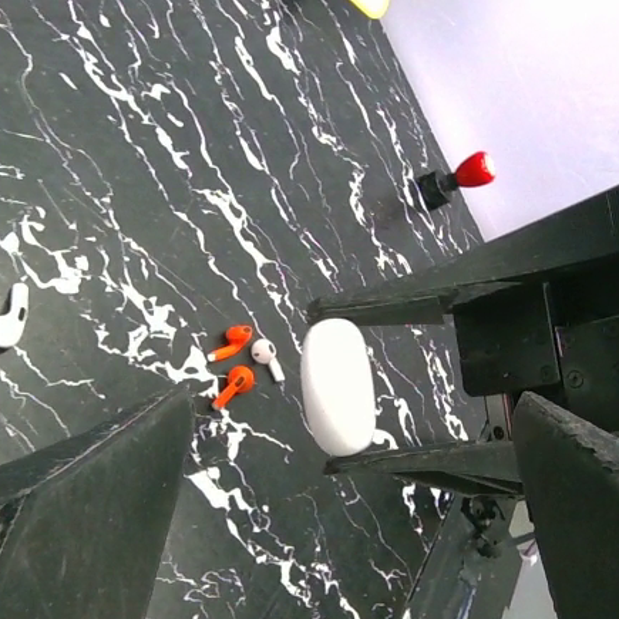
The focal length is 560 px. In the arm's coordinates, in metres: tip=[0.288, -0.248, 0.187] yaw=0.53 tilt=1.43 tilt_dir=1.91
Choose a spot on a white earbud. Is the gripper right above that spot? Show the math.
White earbud: at (0, 330)
Where the gripper would land: (47, 480)
Offset right in the image ≈ -0.039 m
Offset up in the image ≈ 0.056 m
Image right, in the arm's axes = (cos(yaw), sin(yaw)) = (cos(0.53), sin(0.53)) = (0.863, 0.506)
Image up, in the arm's axes = (-sin(yaw), cos(yaw)) = (-0.506, 0.863)
Move = offset right × image right + offset up × image up = -0.039 × (0.863, 0.506) + 0.056 × (-0.506, 0.863) = (-0.062, 0.029) m
Goal = tip + move = (0.288, -0.248) + (-0.062, 0.029) = (0.226, -0.219) m
Length of the move = √((-0.062)² + 0.029²) = 0.068 m
Lined up (within 0.02 m)? 0.068 ≥ 0.02, so no
